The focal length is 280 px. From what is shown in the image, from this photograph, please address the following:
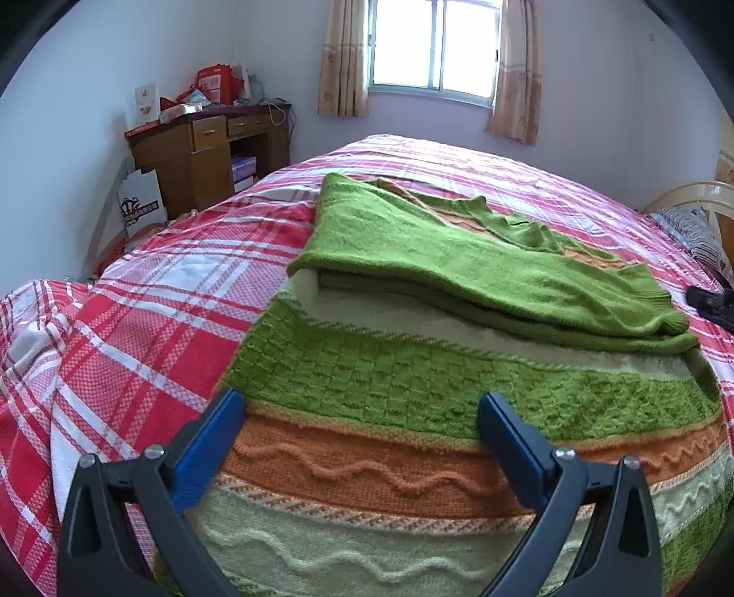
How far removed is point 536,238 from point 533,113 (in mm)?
1965

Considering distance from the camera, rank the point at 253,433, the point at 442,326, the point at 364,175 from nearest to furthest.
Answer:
the point at 253,433
the point at 442,326
the point at 364,175

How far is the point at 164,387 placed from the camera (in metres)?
0.111

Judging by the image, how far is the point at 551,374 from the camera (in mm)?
123

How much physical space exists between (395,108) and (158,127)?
5.214 feet

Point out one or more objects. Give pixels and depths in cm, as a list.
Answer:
- sweater (459, 394): 11.5 cm
- sleeve (482, 276): 17.2 cm

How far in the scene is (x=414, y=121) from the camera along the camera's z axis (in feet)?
5.536

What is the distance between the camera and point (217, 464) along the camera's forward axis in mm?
81

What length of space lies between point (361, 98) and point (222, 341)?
6.929 ft

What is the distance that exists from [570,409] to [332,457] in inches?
4.56

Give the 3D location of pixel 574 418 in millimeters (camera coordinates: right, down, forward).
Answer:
(107, 52, 101)

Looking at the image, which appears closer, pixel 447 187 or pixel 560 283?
pixel 560 283

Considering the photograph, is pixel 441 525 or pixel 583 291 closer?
pixel 441 525

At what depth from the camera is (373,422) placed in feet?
0.343

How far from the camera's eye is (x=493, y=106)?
4.650 feet

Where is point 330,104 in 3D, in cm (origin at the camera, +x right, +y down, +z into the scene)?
(-19.3, -150.4, 162.7)

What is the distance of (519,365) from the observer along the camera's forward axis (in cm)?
12.8

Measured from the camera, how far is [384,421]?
10.5cm
